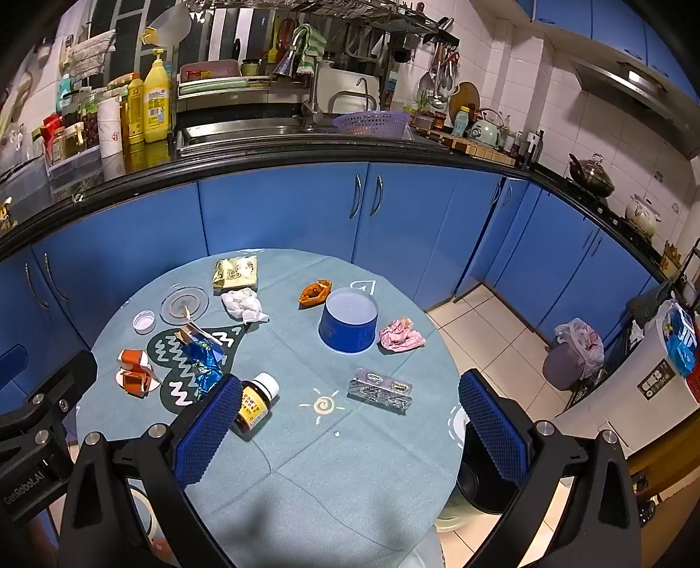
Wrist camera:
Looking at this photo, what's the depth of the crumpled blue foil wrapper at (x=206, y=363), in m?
0.276 m
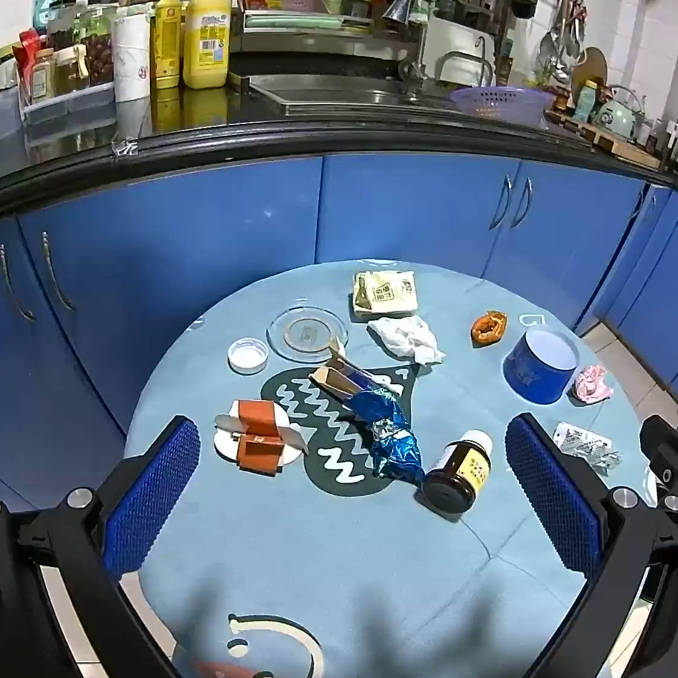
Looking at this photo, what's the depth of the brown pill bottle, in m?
0.254 m
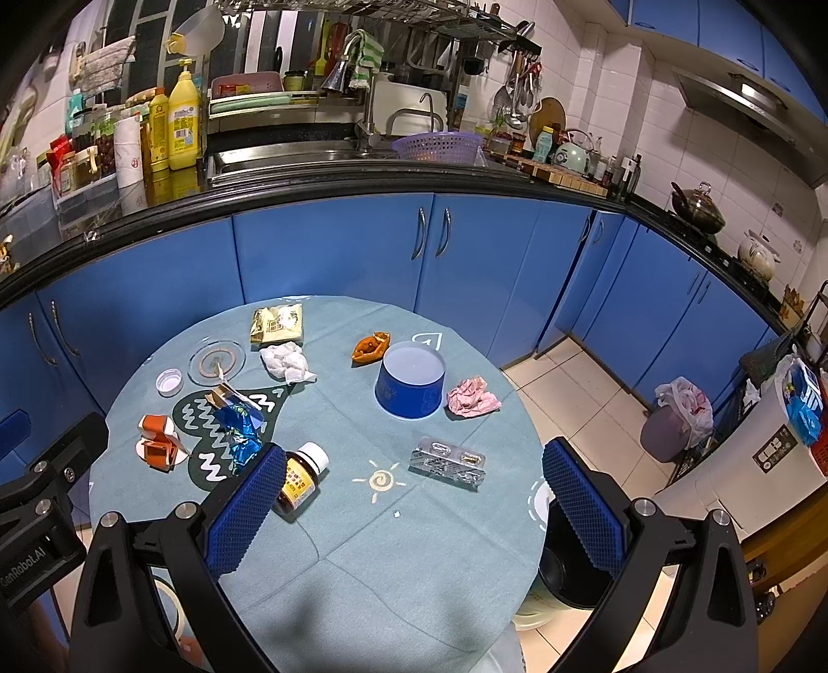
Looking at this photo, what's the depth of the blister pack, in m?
0.295 m
